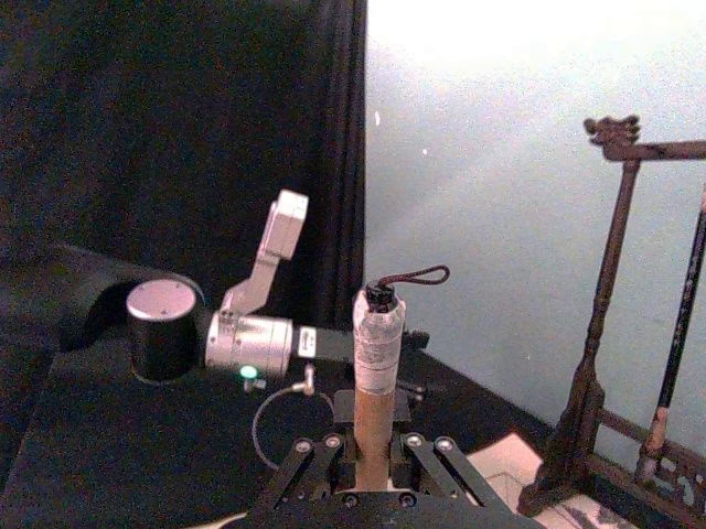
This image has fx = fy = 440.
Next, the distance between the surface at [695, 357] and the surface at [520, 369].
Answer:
22.7 centimeters.
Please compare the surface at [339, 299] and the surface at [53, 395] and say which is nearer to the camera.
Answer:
The surface at [53, 395].
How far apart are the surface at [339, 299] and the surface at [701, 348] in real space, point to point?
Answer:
70.6 centimeters.
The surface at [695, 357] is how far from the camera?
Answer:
43.6 centimeters.
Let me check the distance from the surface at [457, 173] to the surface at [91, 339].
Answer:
59.0 centimeters.
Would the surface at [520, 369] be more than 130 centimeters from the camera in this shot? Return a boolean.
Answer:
False
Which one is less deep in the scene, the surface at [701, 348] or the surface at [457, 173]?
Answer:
The surface at [701, 348].
